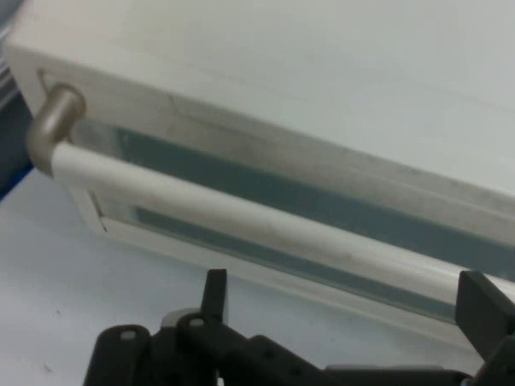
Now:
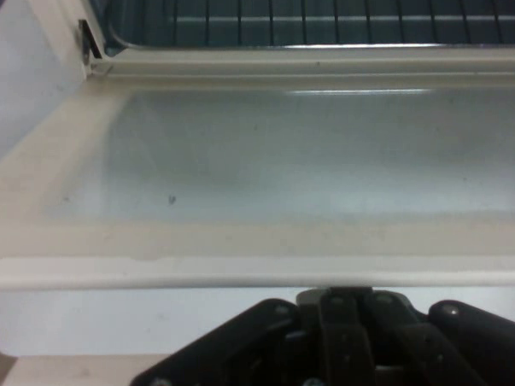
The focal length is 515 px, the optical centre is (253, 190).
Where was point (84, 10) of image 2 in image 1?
[108, 206]
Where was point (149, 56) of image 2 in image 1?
[144, 234]
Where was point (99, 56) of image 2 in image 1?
[111, 224]
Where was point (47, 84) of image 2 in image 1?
[72, 217]
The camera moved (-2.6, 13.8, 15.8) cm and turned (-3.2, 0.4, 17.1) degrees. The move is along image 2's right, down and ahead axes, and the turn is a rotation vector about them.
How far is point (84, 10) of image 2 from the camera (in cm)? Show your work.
Match in image 1: (108, 206)
Lens distortion: small
Corrected for the turn = (108, 206) rotated by (3.2, -0.4, -17.1) degrees = (111, 220)
Disparity in y = 220 - 10 = 210 px
Pixels from centre = 220 - 190 = 30 px
Depth = (focal length * move down - pixels from centre * move ahead) / disparity = (515 * 13.8 - 30 * 15.8) / 210 = (7107 - 474) / 210 = 6633 / 210 = 31.6 cm
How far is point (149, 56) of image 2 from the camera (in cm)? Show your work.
Match in image 1: (144, 234)
Lens distortion: small
Corrected for the turn = (144, 234) rotated by (3.2, -0.4, -17.1) degrees = (154, 236)
Disparity in y = 236 - 56 = 180 px
Pixels from centre = 236 - 190 = 46 px
Depth = (focal length * move down - pixels from centre * move ahead) / disparity = (515 * 13.8 - 46 * 15.8) / 180 = (7107 - 726.8) / 180 = 6380.2 / 180 = 35.4 cm
